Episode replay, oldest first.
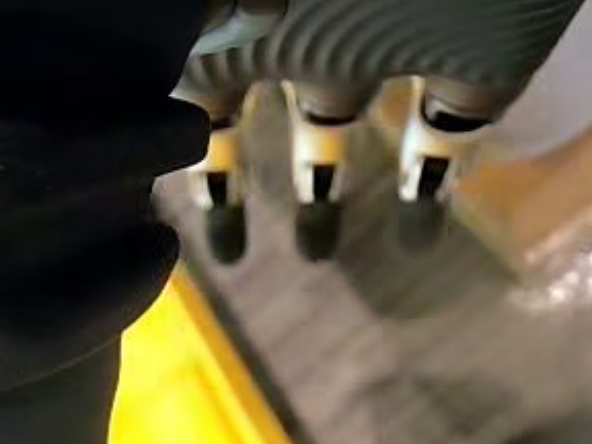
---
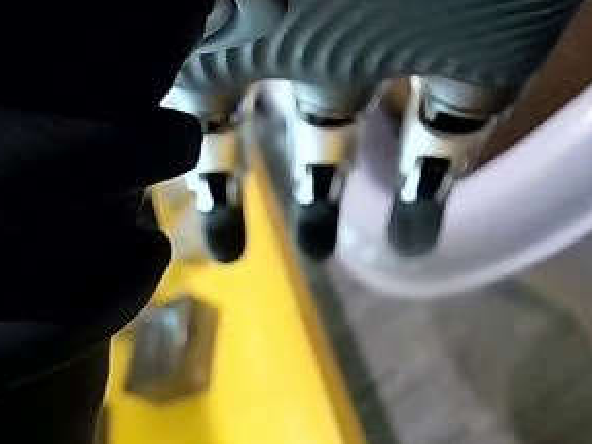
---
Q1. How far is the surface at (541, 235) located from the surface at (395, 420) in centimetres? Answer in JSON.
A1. {"value_cm": 54.9}

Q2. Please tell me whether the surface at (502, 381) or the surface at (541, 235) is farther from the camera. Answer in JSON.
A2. {"value": "surface at (502, 381)"}

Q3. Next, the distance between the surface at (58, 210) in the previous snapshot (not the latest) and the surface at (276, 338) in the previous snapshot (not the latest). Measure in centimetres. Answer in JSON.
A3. {"value_cm": 61.1}

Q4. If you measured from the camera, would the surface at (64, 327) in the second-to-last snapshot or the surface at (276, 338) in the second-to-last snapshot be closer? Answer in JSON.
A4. {"value": "surface at (64, 327) in the second-to-last snapshot"}

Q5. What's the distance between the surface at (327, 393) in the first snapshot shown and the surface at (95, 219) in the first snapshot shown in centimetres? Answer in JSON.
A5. {"value_cm": 59.0}

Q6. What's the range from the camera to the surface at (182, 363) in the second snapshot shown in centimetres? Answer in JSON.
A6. {"value_cm": 70.7}

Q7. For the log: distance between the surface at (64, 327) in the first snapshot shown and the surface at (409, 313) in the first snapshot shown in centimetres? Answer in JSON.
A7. {"value_cm": 57.4}

